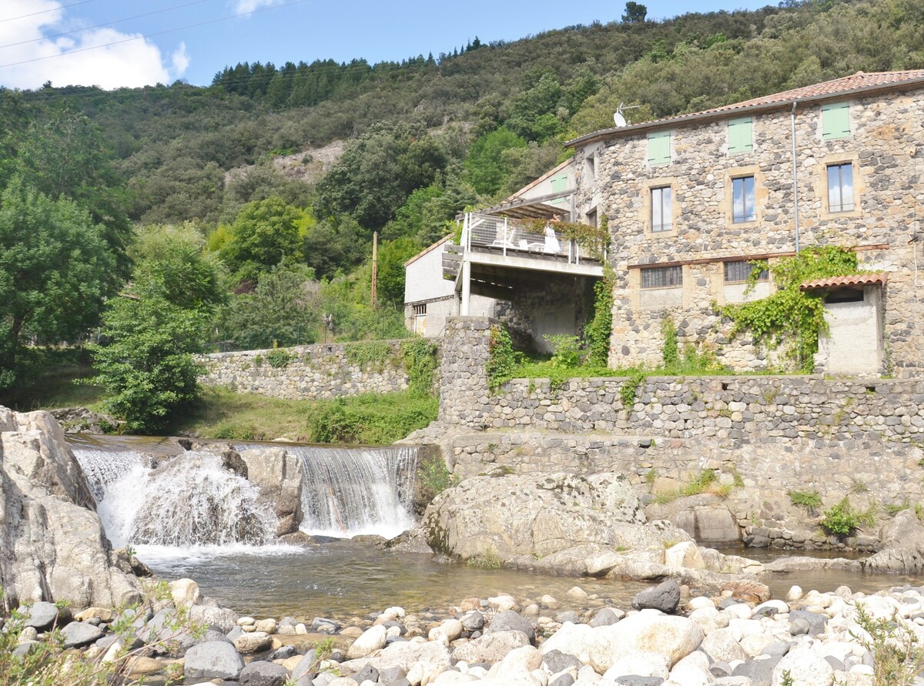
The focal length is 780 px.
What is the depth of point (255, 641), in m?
7.934
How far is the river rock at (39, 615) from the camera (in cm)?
775.8
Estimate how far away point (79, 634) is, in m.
7.406
